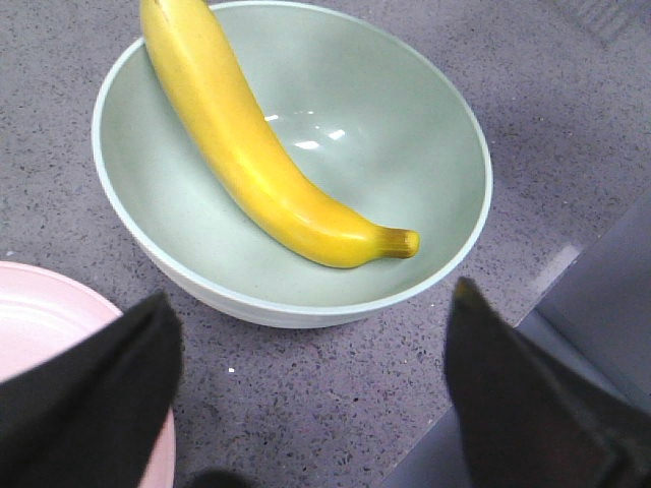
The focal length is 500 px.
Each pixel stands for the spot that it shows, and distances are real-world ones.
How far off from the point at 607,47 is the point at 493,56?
0.456 ft

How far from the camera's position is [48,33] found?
1.222 ft

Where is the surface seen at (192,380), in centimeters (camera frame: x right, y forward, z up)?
(-7.0, 26.2, -8.3)

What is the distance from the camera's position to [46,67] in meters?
0.35

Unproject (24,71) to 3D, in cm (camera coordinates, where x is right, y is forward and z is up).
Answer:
(-20.9, 34.9, 10.4)

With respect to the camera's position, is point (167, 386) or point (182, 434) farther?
point (182, 434)

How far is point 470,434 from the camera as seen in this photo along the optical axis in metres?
0.10

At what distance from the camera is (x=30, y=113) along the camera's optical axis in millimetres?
331

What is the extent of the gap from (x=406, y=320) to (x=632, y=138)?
11.44 inches

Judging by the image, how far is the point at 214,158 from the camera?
26.9cm

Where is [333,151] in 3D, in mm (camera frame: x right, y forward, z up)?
(5, 338, 47)

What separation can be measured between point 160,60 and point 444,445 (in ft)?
0.81

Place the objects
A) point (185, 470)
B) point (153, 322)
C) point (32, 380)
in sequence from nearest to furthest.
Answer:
point (32, 380)
point (153, 322)
point (185, 470)

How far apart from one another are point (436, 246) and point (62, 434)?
201 millimetres

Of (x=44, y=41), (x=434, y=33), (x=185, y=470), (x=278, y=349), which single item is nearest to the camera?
(x=185, y=470)

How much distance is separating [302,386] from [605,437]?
22.0 centimetres

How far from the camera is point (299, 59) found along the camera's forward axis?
318 millimetres

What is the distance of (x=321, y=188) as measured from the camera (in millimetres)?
324

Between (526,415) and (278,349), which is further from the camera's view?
(278,349)

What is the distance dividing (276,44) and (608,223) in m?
0.28

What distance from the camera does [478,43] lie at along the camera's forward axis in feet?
1.54

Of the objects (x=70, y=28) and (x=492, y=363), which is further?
(x=70, y=28)

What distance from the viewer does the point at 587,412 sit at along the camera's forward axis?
7.2 centimetres
